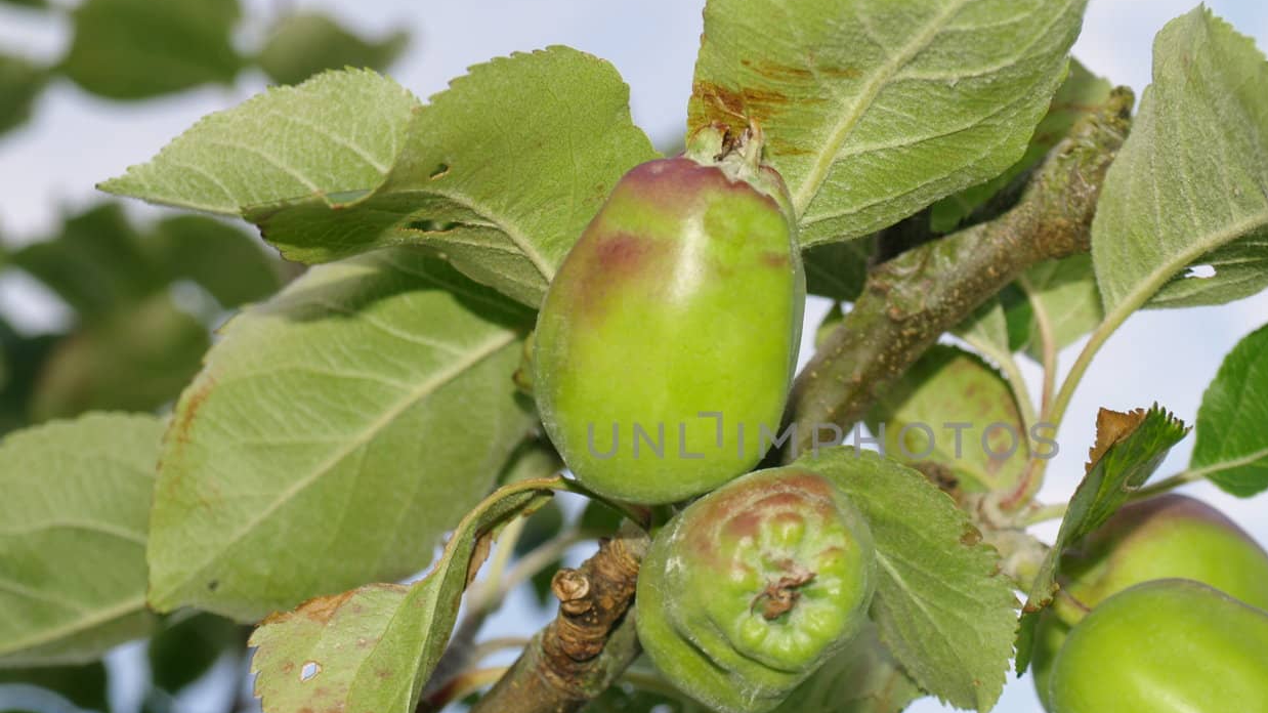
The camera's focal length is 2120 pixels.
how far is pixel column 378, row 277 from the unripe apple at pixel column 672, row 328 in real life
[meters]
0.084 m
Pixel column 1021, row 536: how much farther than pixel column 518, row 211? [meters]
0.039 m
For this photo, is the unripe apple at pixel column 672, row 328 or pixel column 371, row 347 closer to the camera?
the unripe apple at pixel column 672, row 328
Depth to pixel column 378, row 277, please. [meters]
0.294 m
Distance, pixel column 1021, row 536 to pixel column 371, row 347? [meters]
0.094 m
